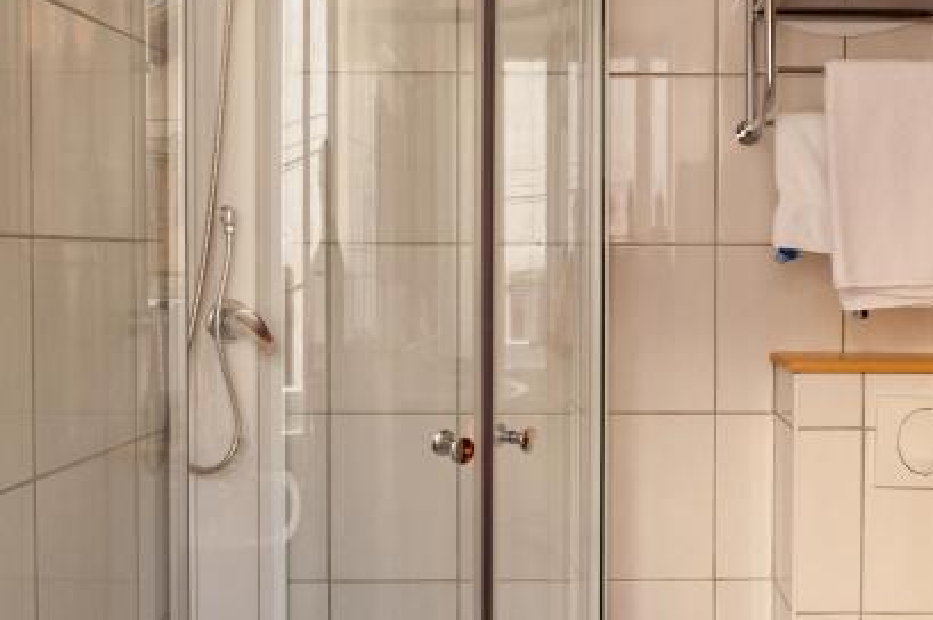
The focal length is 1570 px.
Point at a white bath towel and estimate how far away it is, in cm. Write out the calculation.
Pixel: (902, 181)
Edge pixels: (899, 62), (902, 306)
Apparent size = √((902 − 899)² + (306 − 62)²) = 244 px
Real size ≈ 42.2 cm
Distance = focal length × real size ÷ apparent size = 1570 × 42.2 ÷ 244 = 271.5 cm
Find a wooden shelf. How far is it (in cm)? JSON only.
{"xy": [918, 363], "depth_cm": 273.8}
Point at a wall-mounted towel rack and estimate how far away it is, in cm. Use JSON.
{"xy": [867, 7], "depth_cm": 284.8}
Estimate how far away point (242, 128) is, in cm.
196.4
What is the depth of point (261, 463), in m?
2.005
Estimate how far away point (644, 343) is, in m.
2.896
